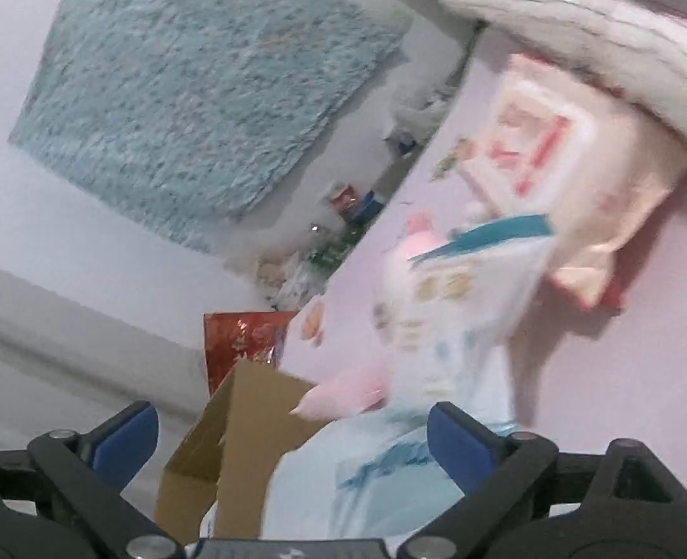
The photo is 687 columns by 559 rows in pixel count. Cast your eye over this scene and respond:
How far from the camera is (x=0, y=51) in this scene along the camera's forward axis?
1493mm

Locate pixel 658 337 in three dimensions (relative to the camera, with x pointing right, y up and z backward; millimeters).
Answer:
(187, -31, -236)

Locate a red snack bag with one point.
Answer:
(243,342)

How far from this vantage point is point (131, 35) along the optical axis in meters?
1.55

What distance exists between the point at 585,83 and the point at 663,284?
12.6cm

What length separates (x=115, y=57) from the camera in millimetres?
1593

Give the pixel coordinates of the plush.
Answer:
(348,396)

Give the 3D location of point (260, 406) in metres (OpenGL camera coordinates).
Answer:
(-0.077, -0.119, -0.433)

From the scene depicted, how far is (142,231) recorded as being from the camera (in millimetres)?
2042

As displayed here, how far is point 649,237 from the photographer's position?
0.866 ft

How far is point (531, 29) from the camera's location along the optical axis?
11.71 inches

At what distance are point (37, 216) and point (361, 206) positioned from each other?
1397 millimetres

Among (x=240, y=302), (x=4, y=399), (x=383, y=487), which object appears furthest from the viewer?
(x=240, y=302)

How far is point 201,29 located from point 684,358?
1.77 metres

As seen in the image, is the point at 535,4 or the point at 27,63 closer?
the point at 535,4

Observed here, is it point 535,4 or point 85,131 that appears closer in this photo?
point 535,4

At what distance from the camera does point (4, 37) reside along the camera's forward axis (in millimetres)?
1468

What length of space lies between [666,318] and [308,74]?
165.8 cm

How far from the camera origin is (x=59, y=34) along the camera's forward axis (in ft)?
4.93
